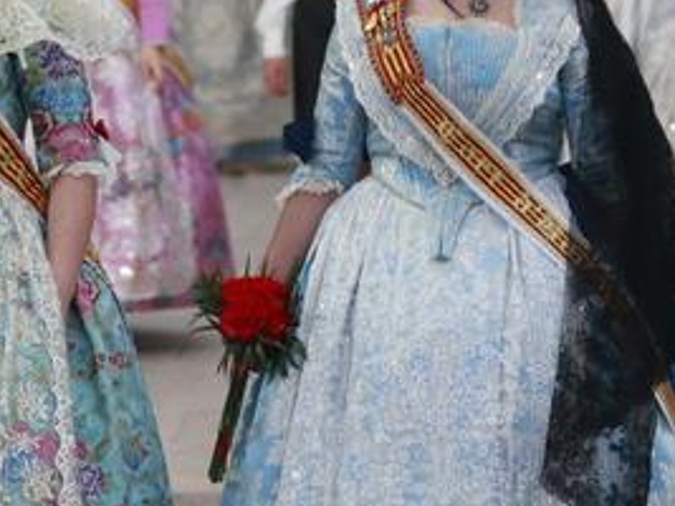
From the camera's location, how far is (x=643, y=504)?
536 cm

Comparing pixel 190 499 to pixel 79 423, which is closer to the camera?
pixel 79 423

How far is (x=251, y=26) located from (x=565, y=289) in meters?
10.9

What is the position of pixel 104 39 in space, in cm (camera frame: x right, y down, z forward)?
(-38, -35, 587)

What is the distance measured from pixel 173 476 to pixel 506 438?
10.5ft

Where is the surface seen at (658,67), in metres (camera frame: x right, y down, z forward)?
(0.89, -0.52, 10.13)

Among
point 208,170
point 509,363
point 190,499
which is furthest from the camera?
point 208,170

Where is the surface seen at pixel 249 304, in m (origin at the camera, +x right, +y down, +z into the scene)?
(-0.13, 0.08, 5.38)

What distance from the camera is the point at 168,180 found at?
10911 mm

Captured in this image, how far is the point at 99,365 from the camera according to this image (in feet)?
18.4

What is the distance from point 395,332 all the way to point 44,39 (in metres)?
0.81

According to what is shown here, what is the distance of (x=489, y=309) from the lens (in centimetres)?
541

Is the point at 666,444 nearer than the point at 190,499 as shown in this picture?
Yes

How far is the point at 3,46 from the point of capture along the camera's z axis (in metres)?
5.73

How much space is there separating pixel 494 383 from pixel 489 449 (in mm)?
100

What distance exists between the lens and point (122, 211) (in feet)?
35.4

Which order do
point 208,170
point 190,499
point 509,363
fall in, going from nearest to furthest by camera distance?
point 509,363 < point 190,499 < point 208,170

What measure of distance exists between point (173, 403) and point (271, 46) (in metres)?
2.30

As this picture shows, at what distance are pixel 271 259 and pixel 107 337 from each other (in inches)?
11.5

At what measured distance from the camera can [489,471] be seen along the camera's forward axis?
5.34m

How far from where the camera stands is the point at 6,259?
559 cm

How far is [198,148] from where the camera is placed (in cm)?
1114
